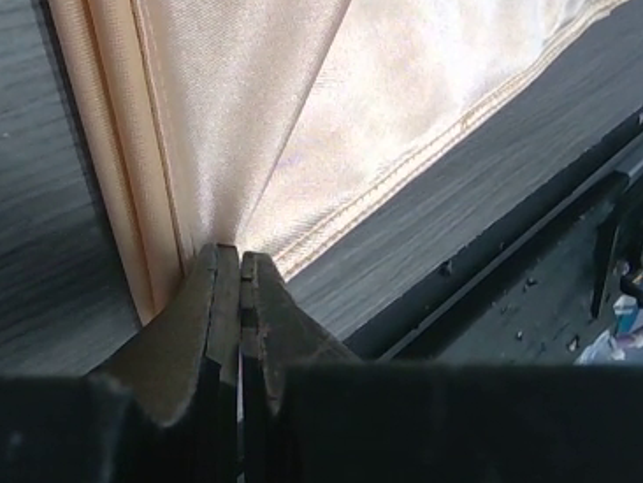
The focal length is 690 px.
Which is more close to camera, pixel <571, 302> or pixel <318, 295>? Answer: pixel <318, 295>
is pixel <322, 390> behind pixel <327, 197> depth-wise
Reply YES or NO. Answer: NO
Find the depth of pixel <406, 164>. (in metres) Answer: ~0.207 m
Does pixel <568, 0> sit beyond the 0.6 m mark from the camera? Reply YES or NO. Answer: NO
